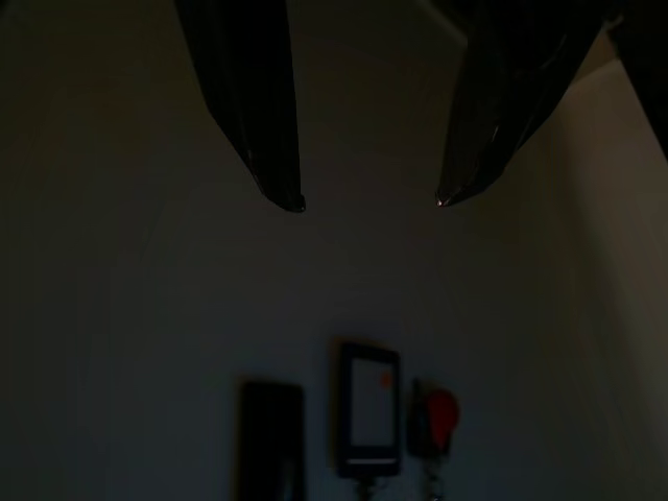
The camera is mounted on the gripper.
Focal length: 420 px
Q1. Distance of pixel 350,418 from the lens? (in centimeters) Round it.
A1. 31 centimeters

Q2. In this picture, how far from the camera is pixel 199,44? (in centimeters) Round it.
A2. 7 centimeters

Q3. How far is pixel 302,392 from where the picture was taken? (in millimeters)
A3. 295 millimeters

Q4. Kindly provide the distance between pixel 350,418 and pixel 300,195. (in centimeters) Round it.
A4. 25 centimeters

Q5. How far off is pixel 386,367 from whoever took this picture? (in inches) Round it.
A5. 14 inches

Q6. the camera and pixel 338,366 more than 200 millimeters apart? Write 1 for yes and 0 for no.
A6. 1

